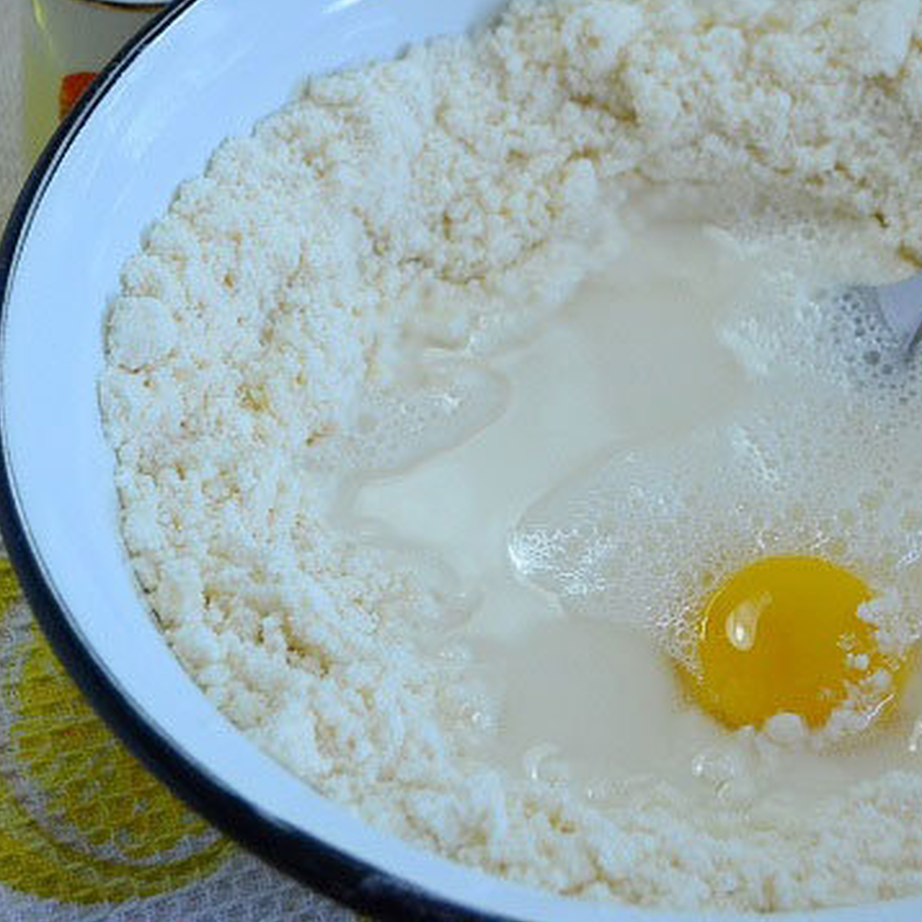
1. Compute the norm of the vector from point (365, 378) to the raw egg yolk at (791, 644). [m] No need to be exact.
Looks like 0.09 meters.
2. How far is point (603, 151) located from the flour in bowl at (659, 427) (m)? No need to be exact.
It comes to 0.05 meters.
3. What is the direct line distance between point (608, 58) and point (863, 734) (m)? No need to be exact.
roughly 0.13 meters
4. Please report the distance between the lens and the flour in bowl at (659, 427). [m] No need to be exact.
Roughly 0.47 meters.
